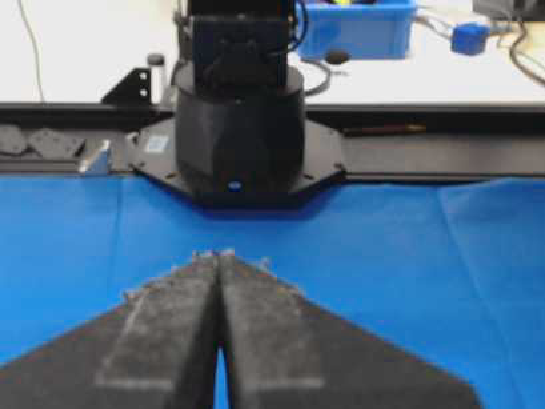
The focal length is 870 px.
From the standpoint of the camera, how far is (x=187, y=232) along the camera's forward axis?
733 mm

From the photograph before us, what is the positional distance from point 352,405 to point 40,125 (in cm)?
90.1

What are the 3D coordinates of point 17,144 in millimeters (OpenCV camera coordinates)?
(-261, -62, 880)

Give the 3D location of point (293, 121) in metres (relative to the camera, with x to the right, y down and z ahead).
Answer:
(0.019, -0.074, 0.781)

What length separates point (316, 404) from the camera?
0.276 feet

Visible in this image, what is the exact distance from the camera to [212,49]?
73.8cm

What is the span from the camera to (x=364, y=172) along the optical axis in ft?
2.808

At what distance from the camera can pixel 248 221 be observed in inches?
29.74

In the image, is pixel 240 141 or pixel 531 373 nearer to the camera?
pixel 531 373

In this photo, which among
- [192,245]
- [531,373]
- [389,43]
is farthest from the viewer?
[389,43]

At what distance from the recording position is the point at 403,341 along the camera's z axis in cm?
61.6

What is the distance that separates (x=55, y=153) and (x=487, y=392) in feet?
1.624

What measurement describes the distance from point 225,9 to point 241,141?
113 millimetres

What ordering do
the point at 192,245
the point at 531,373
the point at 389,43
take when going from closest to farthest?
the point at 531,373 < the point at 192,245 < the point at 389,43

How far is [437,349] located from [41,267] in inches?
12.14

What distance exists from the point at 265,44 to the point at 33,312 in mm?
294

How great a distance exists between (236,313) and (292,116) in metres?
0.668

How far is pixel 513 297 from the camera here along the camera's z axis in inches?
26.56

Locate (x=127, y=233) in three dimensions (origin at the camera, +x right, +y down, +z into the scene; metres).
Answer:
(-0.122, 0.025, 0.726)

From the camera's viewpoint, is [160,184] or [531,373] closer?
[531,373]

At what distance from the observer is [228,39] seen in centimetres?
73.2

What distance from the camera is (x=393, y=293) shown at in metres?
0.669

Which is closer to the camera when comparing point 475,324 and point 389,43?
point 475,324
